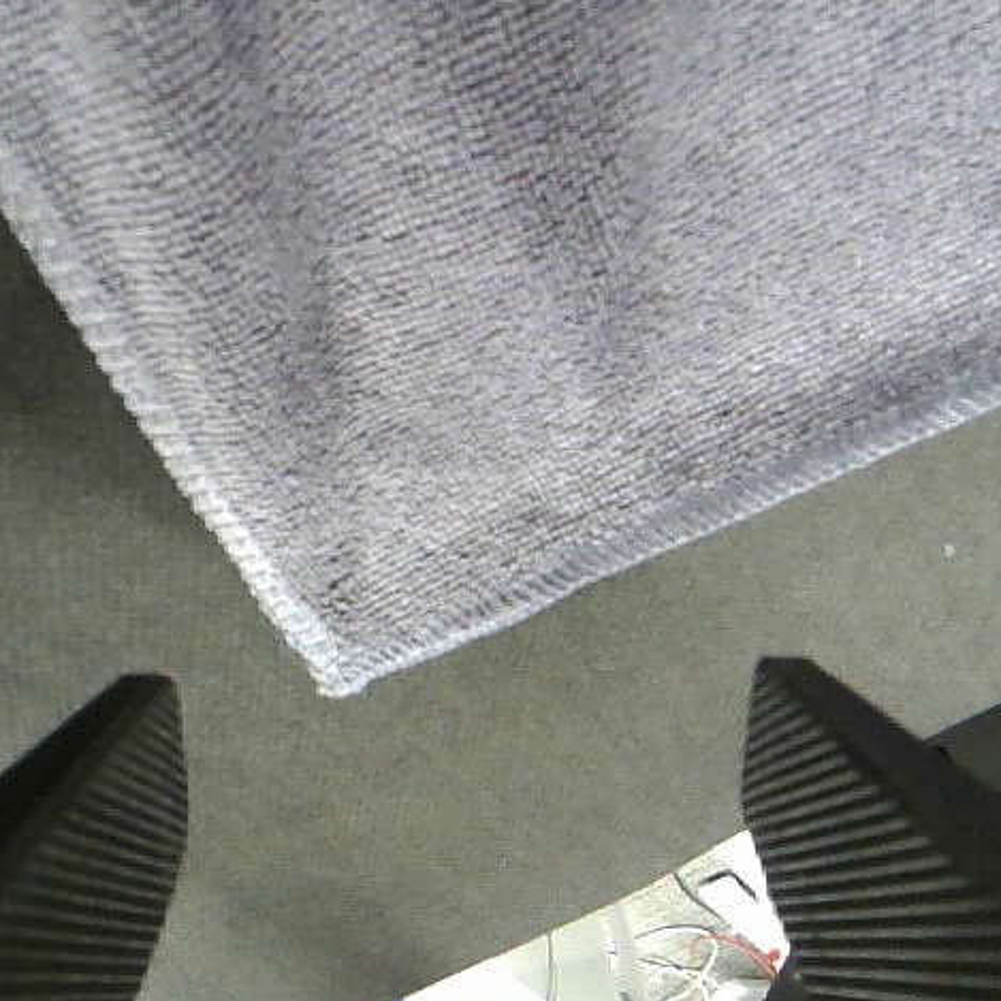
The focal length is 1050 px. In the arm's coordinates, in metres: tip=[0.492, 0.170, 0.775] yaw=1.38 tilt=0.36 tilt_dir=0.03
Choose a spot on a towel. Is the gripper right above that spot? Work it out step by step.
Towel: pixel (590, 280)
Going straight down, the gripper lands at: (432, 501)
Offset right in the image ≈ 0.020 m
Offset up in the image ≈ 0.034 m
Image right, in the arm's axes = (cos(yaw), sin(yaw)) = (cos(1.38), sin(1.38)) = (0.190, 0.982)
Image up, in the arm's axes = (-sin(yaw), cos(yaw)) = (-0.982, 0.190)
Move = offset right * image right + offset up * image up = 0.020 * (0.190, 0.982) + 0.034 * (-0.982, 0.190) = (-0.030, 0.026) m
New position = tip + move = (0.492, 0.170) + (-0.030, 0.026) = (0.462, 0.196) m
Length of the move = sqrt((-0.030)^2 + 0.026^2) = 0.040 m
Lined up (within 0.02 m)? 0.040 >= 0.02, so no
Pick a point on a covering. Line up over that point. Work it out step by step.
Covering: pixel (355, 481)
Going straight down, the gripper lands at: (432, 501)
Offset right in the image ≈ -0.011 m
Offset up in the image ≈ 0.004 m
Image right, in the arm's axes = (cos(yaw), sin(yaw)) = (cos(1.38), sin(1.38)) = (0.190, 0.982)
Image up, in the arm's axes = (-sin(yaw), cos(yaw)) = (-0.982, 0.190)
Move = offset right * image right + offset up * image up = -0.011 * (0.190, 0.982) + 0.004 * (-0.982, 0.190) = (-0.006, -0.010) m
New position = tip + move = (0.492, 0.170) + (-0.006, -0.010) = (0.486, 0.160) m
Length of the move = sqrt((-0.006)^2 + (-0.010)^2) = 0.012 m
Lined up before the move (within 0.02 m)? 0.012 < 0.02, so yes
